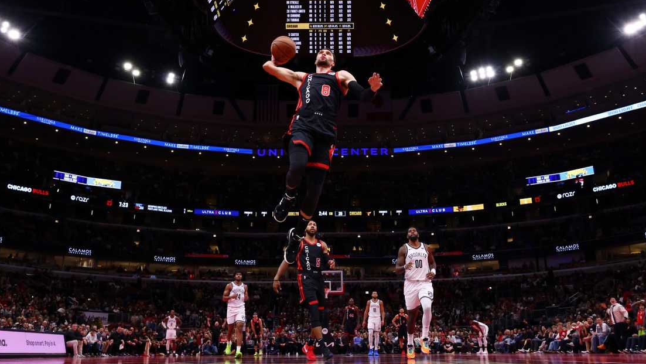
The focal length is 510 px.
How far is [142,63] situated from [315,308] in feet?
117

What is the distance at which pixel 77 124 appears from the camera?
39499mm

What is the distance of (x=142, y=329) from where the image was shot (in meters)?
29.0

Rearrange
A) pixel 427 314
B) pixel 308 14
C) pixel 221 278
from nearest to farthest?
pixel 427 314, pixel 308 14, pixel 221 278

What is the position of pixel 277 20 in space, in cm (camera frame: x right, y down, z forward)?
(-203, -714, 2258)

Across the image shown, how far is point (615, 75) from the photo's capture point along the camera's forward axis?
38333mm

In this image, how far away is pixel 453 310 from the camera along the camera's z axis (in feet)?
122

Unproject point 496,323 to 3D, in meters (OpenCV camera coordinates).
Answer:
(10.88, 8.86, 31.96)

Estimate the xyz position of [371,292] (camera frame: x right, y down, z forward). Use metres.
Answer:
(4.09, 9.26, 42.81)

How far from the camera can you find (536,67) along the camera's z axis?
40497 mm

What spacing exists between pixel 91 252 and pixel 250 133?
53.5ft

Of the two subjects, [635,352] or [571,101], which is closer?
[635,352]

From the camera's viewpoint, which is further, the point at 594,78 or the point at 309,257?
the point at 594,78

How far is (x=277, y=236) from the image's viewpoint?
4773 centimetres

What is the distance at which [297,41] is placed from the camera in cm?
2225

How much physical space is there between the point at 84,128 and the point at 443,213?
101ft

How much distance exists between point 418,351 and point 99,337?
14.3 m

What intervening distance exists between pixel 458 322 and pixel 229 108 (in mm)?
25742

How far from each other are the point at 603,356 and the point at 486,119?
34.0 meters

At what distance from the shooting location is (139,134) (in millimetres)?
41961

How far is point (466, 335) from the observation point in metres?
27.5

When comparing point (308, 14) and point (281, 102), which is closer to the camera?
point (308, 14)

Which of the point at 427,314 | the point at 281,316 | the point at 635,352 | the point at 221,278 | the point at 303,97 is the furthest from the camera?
the point at 221,278
